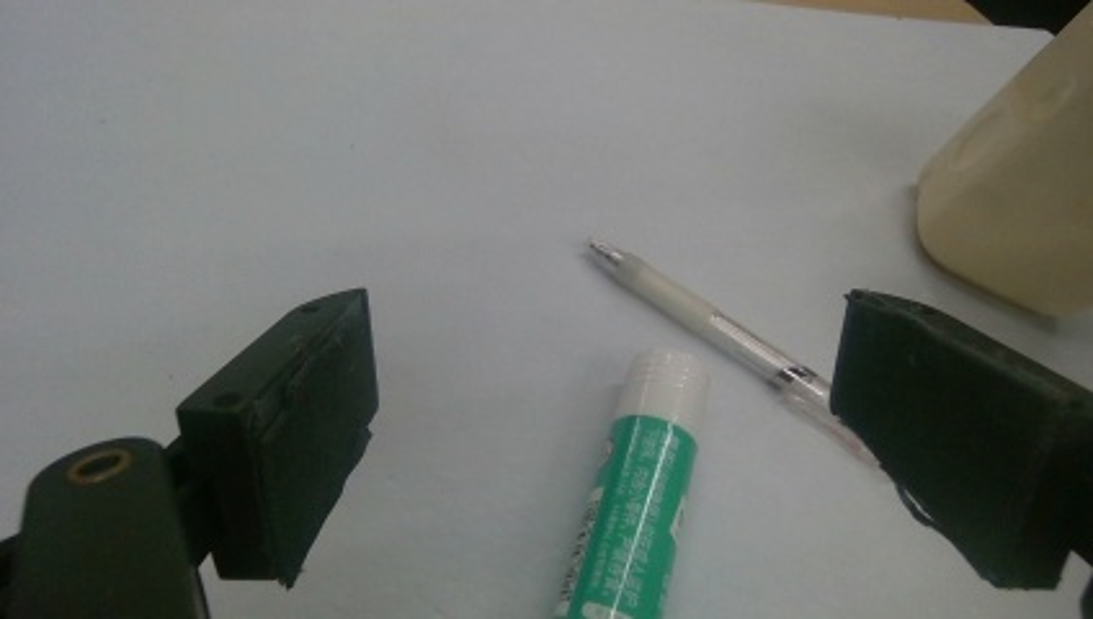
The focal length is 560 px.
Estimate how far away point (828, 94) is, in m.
0.34
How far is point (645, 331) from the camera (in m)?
0.20
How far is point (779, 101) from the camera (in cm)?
32.3
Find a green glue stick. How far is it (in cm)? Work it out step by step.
Position in the image: (625, 555)
Edge pixels: (600, 479), (684, 504)
Apparent size = sqrt((684 - 600)^2 + (504 - 479)^2) = 88 px
Physical size ≈ 2.2 cm
Distance = focal length * physical size / apparent size = 560 * 2.2 / 88 = 14.0 cm
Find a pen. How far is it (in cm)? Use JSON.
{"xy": [797, 383], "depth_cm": 19.6}
